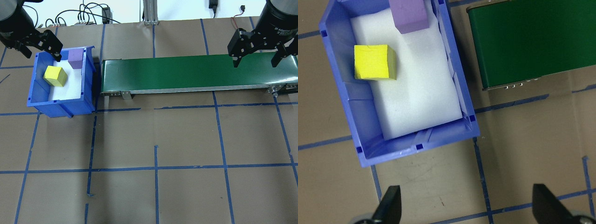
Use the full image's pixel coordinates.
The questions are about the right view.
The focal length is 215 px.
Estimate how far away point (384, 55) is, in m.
0.381
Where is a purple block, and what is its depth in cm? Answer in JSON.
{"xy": [408, 16], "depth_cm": 38.0}
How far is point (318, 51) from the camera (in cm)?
47.6
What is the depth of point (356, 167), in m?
0.495
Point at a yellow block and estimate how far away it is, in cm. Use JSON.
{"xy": [375, 62], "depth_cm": 38.1}
